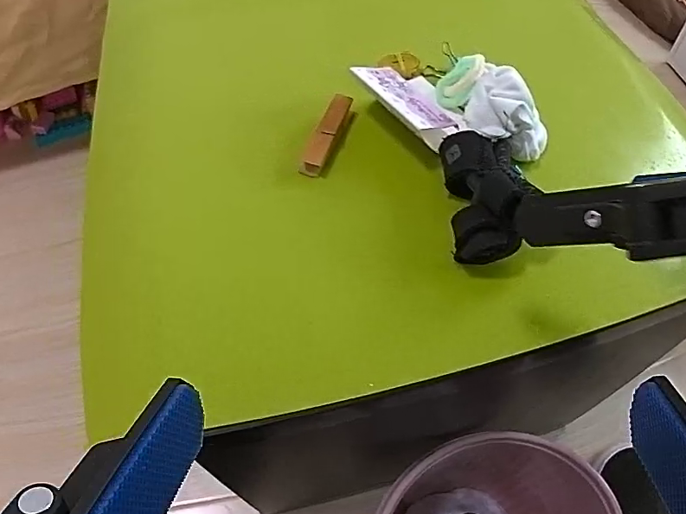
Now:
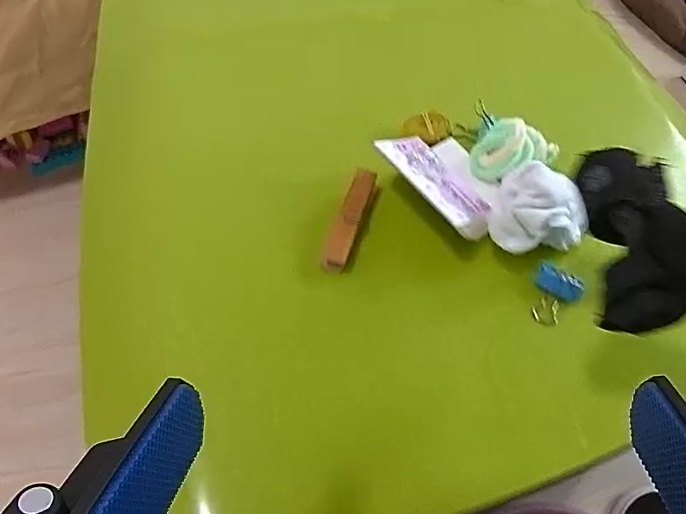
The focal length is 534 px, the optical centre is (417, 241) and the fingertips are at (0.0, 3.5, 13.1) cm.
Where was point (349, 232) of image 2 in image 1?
[325, 141]
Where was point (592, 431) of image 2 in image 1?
[548, 322]
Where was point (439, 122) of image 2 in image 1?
[410, 61]
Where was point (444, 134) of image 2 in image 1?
[414, 71]
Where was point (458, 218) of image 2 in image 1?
[424, 126]
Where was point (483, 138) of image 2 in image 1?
[448, 73]
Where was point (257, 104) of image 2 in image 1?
[249, 49]
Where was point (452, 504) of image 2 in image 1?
[410, 376]
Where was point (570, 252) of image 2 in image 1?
[534, 165]
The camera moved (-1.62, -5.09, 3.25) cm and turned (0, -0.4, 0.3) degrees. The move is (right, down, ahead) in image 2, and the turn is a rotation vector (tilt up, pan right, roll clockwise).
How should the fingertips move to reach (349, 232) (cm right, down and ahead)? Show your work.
In image 1: (325, 141)
Lens distortion: small
Corrected for the turn = (325, 141) rotated by (0, 0.4, -0.3) degrees = (328, 142)
Disparity in y = 142 - 232 = -90 px
Pixels from centre = 142 - 241 = -99 px
Depth = (focal length * move down - pixels from centre * move ahead) / disparity = (534 * (-5.09) - (-99) * 3.25) / (-90) = (-2718.06 - (-321.75)) / (-90) = -2396.31 / (-90) = 26.6 cm
Right of the camera = (x - centre x) * depth / focal length = (349 - 417) * 26.6 / 534 = -3.4 cm
Down from the camera = (y - centre y) * depth / focal length = (232 - 241) * 26.6 / 534 = -0.4 cm
From the fingertips = (right, down, depth) - fingertips = (-3.4, -0.4, 26.6) - (0.0, 3.5, 13.1) = (-3.4, -3.9, 13.5) cm
If I closed now, would that point be between the fingertips? no
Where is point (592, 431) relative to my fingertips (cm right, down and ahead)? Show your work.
In image 1: (548, 322)
Lens distortion: too large to triangulate
Estimated depth ≈ 23.6 cm
Right of the camera ≈ 8.4 cm
Down from the camera ≈ 9.2 cm
From the fingertips = (right, down, depth) - fingertips = (8.4, 9.2, 23.6) - (0.0, 3.5, 13.1) = (8.4, 5.7, 10.5) cm
If I closed now, would that point be between the fingertips? no
